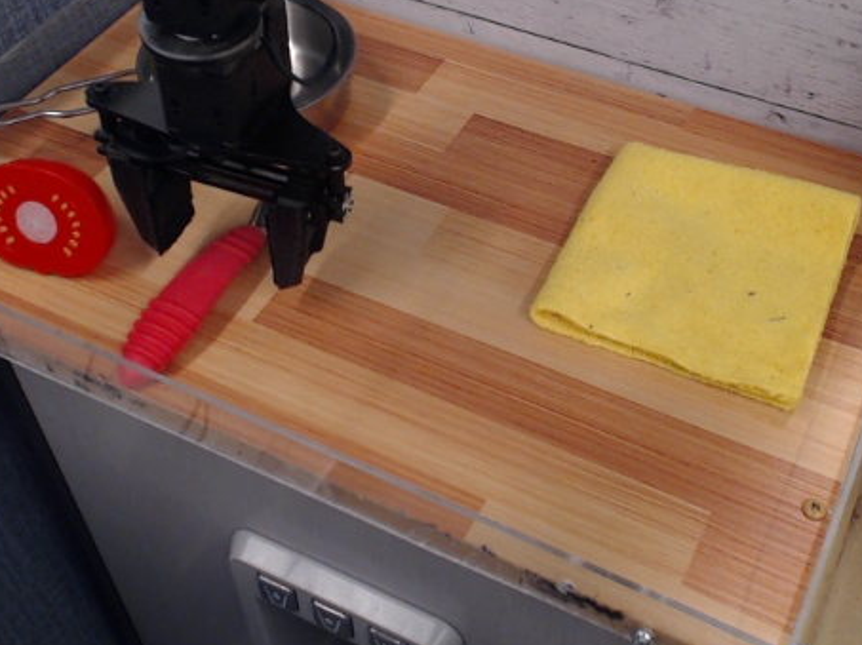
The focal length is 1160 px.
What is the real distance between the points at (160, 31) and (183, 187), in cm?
9.9
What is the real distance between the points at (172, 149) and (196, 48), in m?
0.070
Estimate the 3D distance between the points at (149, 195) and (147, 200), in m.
0.002
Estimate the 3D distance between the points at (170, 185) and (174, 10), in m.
0.100
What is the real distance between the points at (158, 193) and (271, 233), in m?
0.053
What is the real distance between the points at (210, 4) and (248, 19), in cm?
2.3
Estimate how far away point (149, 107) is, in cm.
41.9
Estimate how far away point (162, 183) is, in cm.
44.7
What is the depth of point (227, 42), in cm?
37.4
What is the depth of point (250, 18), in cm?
38.4
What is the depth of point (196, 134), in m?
0.404
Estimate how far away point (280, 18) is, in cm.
41.0
